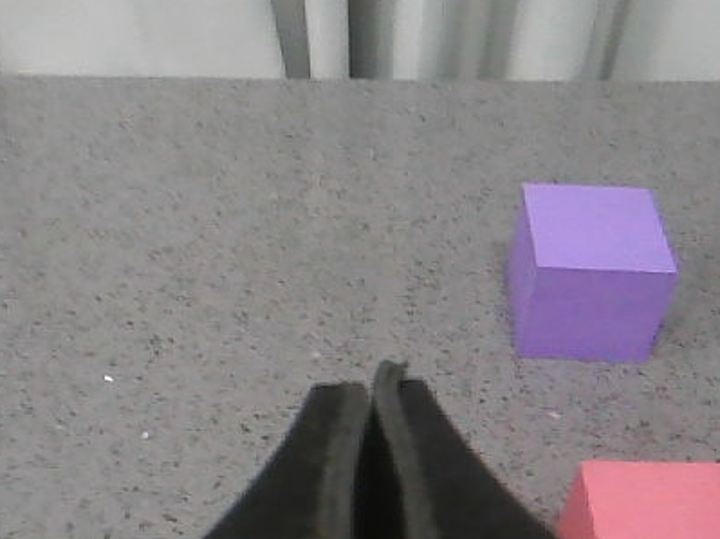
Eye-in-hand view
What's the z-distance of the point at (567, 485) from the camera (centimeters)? About 36.8 centimeters.
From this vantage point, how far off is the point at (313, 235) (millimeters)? About 486 millimeters.
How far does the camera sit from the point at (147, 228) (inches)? About 19.2 inches.
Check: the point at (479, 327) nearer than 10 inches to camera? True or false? False.
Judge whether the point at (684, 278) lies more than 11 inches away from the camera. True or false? True.
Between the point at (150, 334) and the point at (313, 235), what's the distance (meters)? About 0.107 meters.
